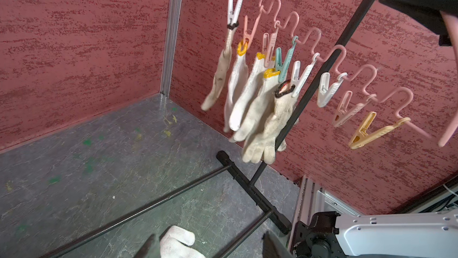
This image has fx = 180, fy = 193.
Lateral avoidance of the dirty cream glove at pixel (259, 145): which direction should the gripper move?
left
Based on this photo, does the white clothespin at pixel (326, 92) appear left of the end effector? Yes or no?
No
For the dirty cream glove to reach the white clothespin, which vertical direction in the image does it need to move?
up
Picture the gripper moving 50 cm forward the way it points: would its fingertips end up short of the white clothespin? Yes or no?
No
